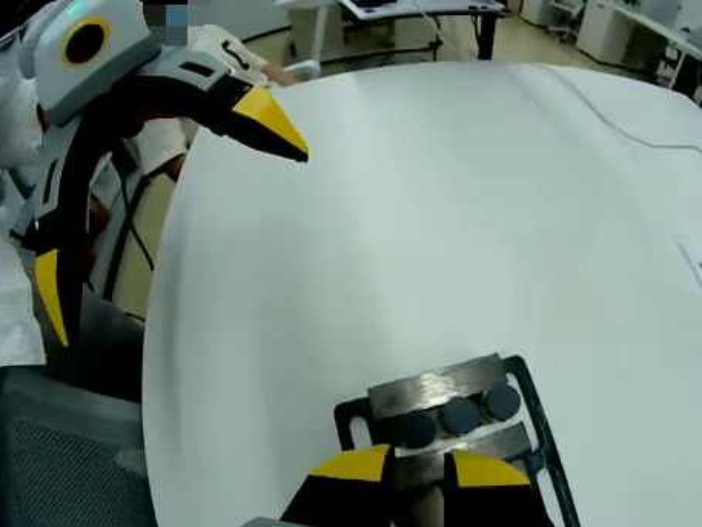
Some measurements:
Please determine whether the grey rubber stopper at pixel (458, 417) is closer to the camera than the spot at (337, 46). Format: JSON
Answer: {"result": true}
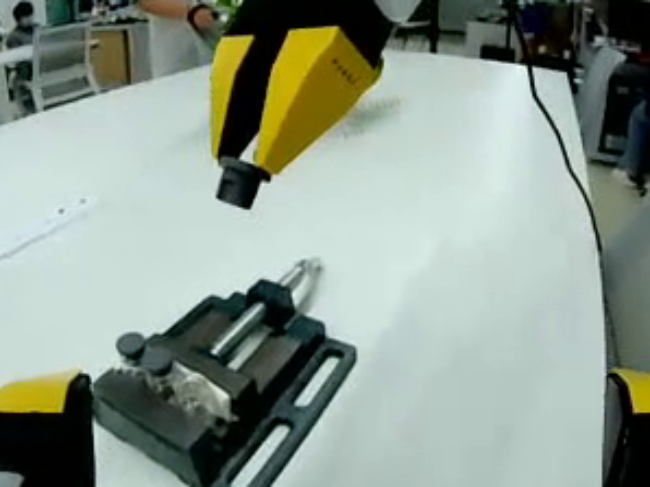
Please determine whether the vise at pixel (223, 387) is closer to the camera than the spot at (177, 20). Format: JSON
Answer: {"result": true}
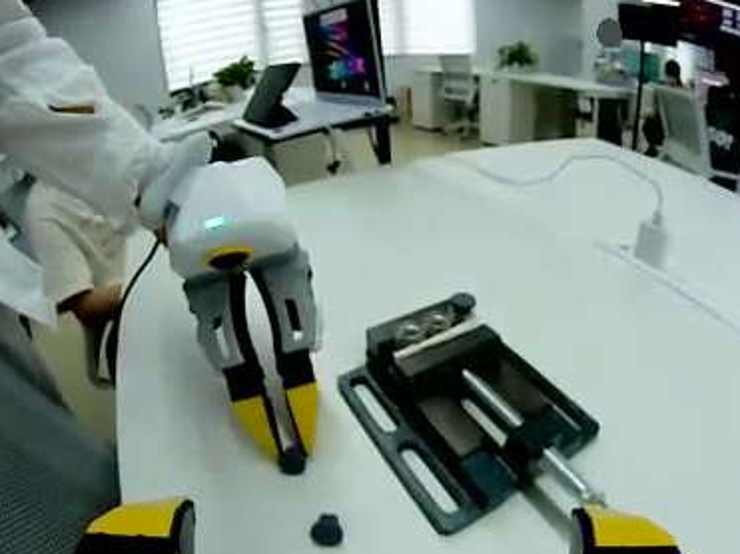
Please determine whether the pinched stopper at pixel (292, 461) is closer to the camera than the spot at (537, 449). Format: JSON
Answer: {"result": false}
